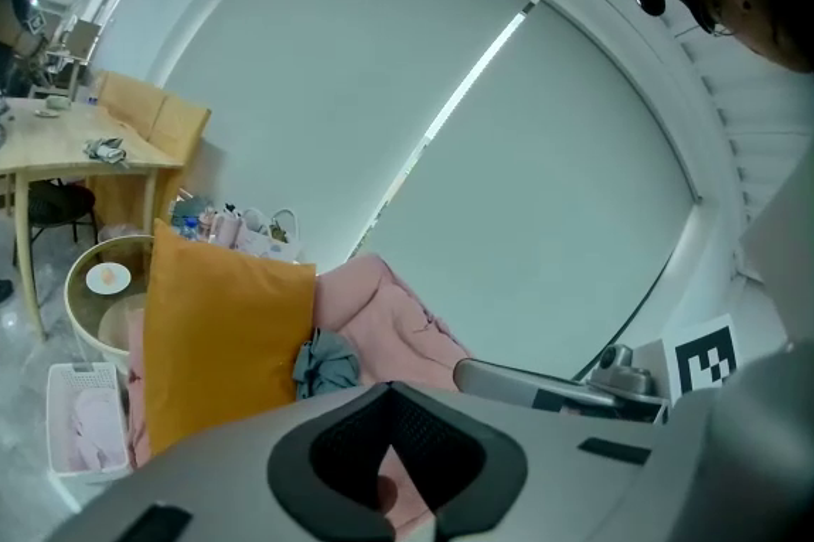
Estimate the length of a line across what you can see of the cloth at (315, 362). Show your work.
Actual span ~ 14.5 cm
Edge pixels: (293, 367), (356, 354)
Span in the image = sqrt((356 - 293)**2 + (367 - 354)**2) = 64 px
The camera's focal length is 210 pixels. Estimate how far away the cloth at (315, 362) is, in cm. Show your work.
Depth = focal length * actual span / span in the image = 210 * 14.5 / 64 = 47.6 cm
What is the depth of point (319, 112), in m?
0.787
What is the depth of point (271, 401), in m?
0.383
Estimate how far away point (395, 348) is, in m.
0.547
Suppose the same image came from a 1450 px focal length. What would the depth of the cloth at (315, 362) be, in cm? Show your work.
Depth = focal length * actual span / span in the image = 1450 * 14.5 / 64 = 328.5 cm
